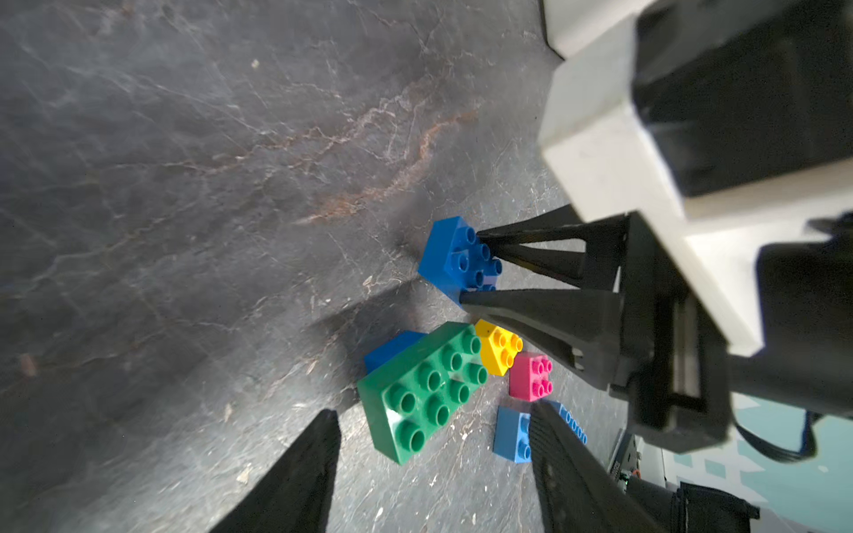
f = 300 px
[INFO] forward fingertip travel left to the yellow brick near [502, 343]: 3.9 inches
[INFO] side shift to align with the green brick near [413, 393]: 0.3 inches to the left
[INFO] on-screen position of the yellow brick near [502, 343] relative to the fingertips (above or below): above
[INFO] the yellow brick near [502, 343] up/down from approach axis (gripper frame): 2.2 inches down
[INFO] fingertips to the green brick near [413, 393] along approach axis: 1.0 inches
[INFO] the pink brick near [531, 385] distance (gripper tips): 6.7 inches
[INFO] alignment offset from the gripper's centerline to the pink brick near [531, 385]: 3.2 inches to the right / 4.1 inches down
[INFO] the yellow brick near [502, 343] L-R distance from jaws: 2.0 inches to the right
